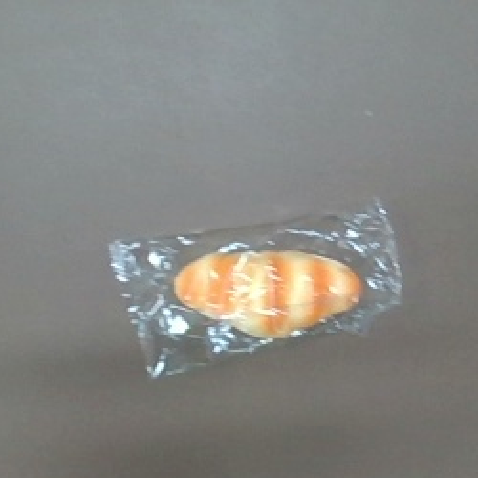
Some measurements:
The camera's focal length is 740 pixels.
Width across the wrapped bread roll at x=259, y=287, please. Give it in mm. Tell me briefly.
The real width of the wrapped bread roll at x=259, y=287 is roughly 62 mm.

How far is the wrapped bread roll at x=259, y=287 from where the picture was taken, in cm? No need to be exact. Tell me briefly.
In camera coordinates, the wrapped bread roll at x=259, y=287 has a depth of 51 cm.

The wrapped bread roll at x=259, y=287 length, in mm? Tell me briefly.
Judging from the image, the wrapped bread roll at x=259, y=287 is about 133 mm long.

